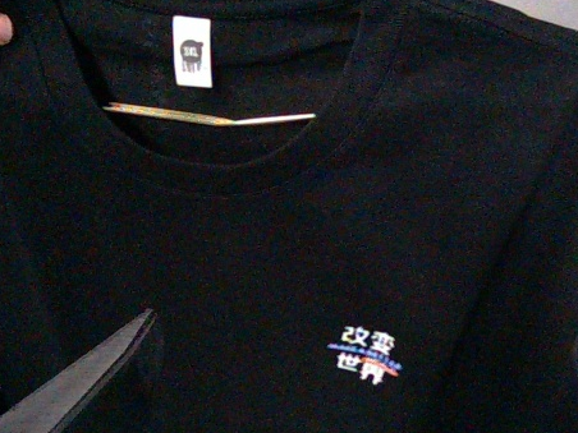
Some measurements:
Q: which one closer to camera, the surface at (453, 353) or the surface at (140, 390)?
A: The surface at (140, 390)
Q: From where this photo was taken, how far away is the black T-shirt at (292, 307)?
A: 315 millimetres
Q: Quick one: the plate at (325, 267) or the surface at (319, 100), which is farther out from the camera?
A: Not in this picture
